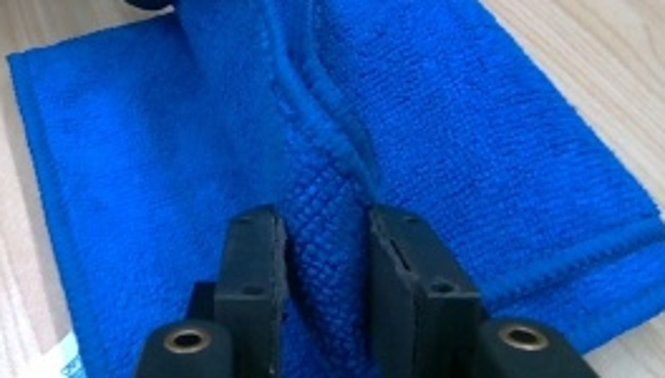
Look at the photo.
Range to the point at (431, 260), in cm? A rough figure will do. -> 8 cm
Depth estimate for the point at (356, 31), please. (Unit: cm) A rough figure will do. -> 17 cm
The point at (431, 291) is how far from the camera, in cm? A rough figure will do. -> 7 cm
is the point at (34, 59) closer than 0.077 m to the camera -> no
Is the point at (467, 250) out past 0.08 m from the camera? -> yes
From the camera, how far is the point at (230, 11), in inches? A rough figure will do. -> 5 in
